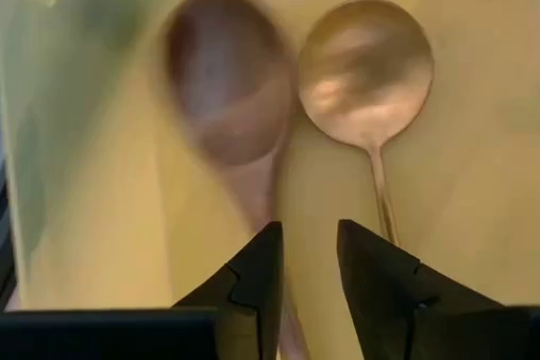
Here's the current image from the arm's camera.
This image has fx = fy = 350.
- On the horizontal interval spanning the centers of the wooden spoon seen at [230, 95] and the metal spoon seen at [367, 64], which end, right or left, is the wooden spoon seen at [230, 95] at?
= left
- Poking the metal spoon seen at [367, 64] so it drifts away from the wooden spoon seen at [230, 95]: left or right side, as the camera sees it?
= left
